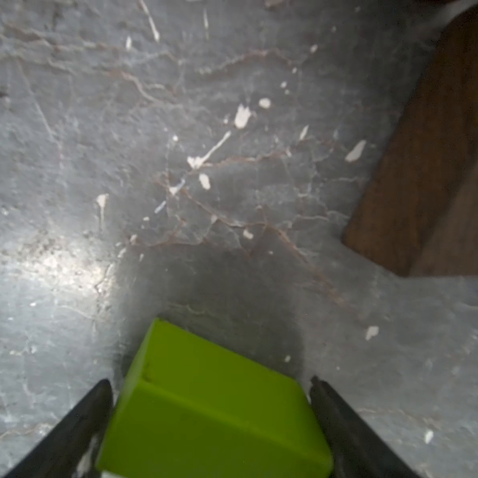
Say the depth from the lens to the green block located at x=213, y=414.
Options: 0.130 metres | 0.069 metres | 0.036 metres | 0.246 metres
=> 0.069 metres
